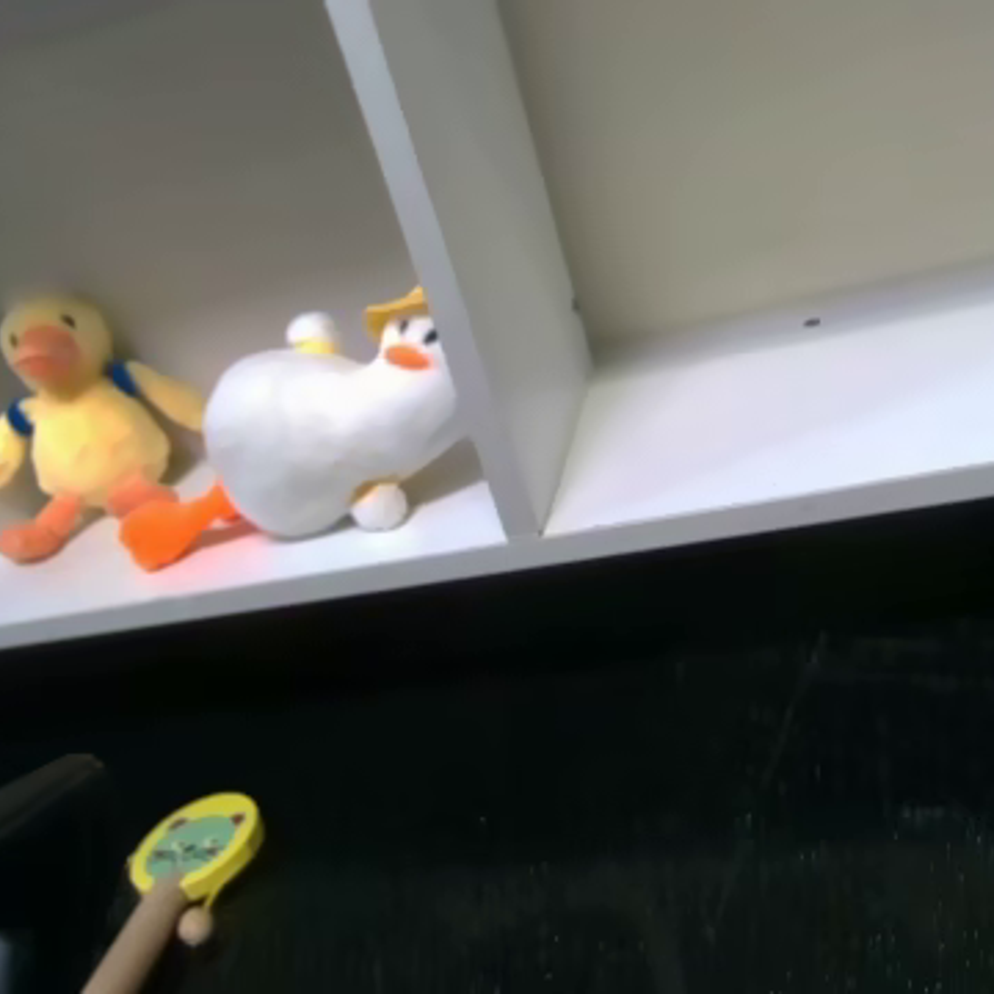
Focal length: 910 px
### Scanning the image from left to right, would you reach the yellow duck after or before the gripper?
A. after
B. before
B

### Hit the round cat-faced rattle sideways toward the farthest side edge of the frame. Which way is that, left or right?
A. left
B. right
B

### Should a hand pushing the yellow duck toward the gripper rest on its right side, camera's view?
A. yes
B. no
B

